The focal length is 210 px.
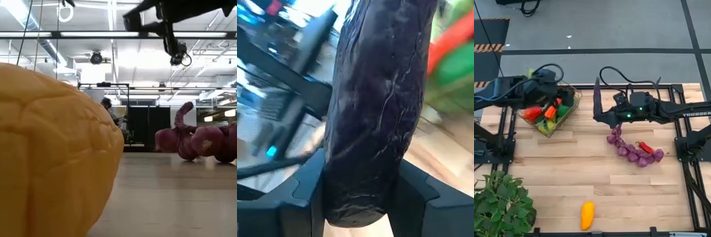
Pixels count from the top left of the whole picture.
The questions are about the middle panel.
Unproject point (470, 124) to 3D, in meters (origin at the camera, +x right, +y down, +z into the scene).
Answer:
(0.194, 0.011, 0.379)

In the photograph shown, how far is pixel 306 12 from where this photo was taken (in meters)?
0.988

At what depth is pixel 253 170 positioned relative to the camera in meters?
0.565

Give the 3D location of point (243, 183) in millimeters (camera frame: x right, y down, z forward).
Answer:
(-330, 193, 595)

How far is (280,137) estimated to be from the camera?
0.827 meters

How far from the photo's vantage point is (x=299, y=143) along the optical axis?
840mm

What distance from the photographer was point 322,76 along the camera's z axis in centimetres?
92.9

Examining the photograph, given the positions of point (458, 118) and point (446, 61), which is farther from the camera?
point (458, 118)

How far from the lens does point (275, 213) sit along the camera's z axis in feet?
0.109

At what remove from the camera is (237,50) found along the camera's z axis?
0.445 meters

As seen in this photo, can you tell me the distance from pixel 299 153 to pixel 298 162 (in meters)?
0.191

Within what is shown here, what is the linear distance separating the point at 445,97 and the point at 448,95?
0.45 inches

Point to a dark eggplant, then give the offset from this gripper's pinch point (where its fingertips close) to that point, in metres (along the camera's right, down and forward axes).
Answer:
[379, 99], offset (0.007, -0.026, -0.039)

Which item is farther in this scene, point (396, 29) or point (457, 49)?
point (457, 49)

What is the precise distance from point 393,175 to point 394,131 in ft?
0.060

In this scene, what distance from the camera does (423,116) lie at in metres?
0.405

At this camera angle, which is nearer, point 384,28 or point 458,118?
point 384,28

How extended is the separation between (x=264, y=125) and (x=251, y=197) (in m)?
0.560
